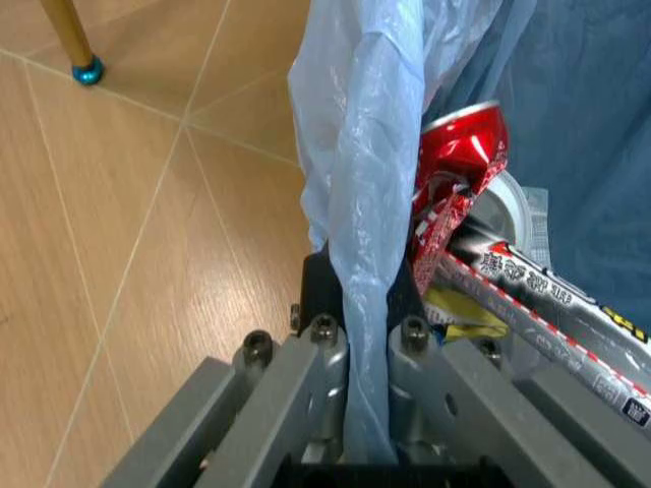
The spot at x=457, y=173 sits 14.1 cm from the camera.
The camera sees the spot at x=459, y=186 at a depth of 14.4 cm.
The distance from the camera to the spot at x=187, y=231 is 36.7 cm.
